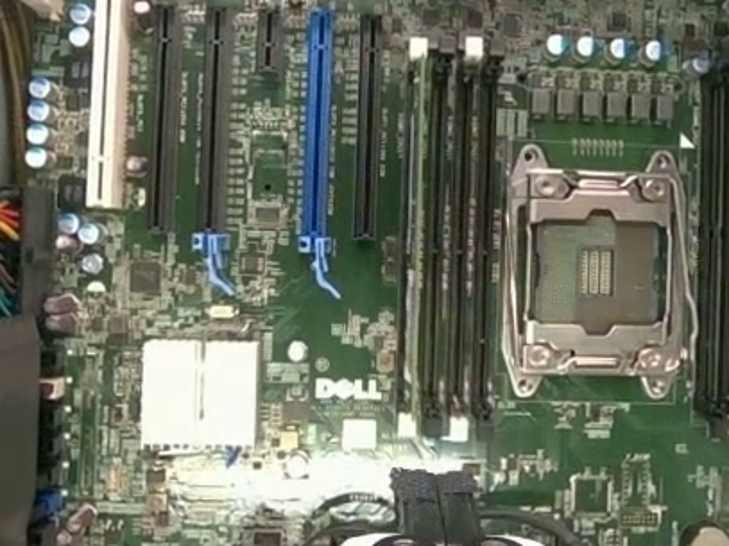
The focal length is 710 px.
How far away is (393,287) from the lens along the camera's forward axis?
289 mm

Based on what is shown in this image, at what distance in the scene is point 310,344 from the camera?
0.29 metres

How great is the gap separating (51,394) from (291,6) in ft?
0.59

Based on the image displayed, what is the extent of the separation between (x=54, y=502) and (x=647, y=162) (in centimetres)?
27.7

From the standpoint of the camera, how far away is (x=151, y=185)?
0.28 metres

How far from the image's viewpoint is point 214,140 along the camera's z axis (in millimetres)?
281

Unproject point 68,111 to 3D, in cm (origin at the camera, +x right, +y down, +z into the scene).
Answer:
(-11.9, -6.5, 28.5)

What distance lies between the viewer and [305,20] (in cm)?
28.5

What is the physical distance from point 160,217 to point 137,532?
127 mm

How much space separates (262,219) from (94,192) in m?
0.07

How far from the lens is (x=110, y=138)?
0.891 feet

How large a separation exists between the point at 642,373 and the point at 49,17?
0.28 metres

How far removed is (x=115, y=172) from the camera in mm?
276

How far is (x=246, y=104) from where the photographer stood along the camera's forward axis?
28.6 centimetres

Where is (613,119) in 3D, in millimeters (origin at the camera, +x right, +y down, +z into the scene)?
(104, -64, 285)

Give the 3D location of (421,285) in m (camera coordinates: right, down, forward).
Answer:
(0.023, 0.005, 0.288)

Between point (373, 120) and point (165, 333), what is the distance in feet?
0.39

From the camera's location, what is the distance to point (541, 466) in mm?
293
